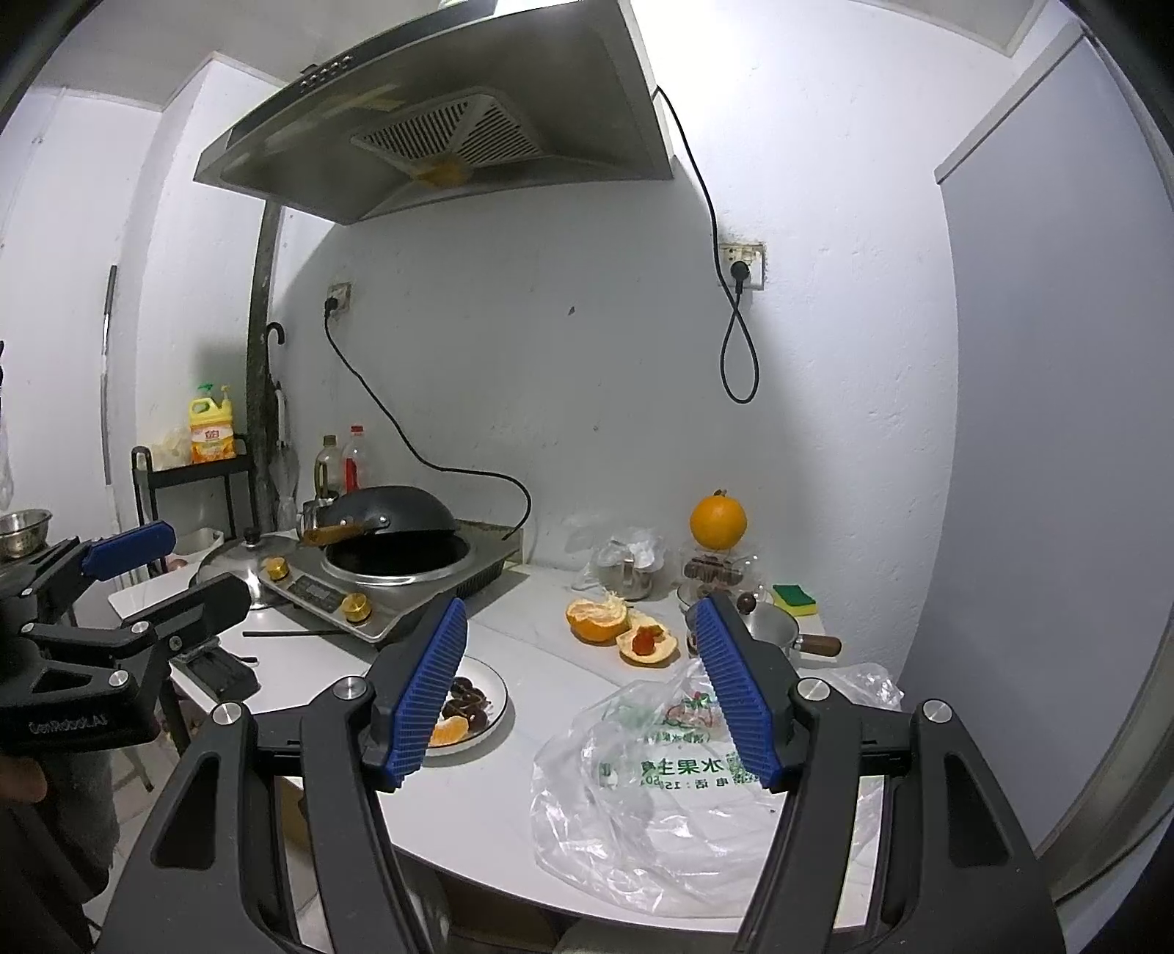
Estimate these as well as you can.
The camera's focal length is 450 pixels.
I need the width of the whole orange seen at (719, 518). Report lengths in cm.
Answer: 9.3 centimeters
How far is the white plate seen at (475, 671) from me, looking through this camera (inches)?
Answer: 20.5 inches
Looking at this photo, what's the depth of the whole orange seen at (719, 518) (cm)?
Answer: 69.5 centimeters
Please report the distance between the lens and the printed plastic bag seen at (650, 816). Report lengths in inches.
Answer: 13.1 inches
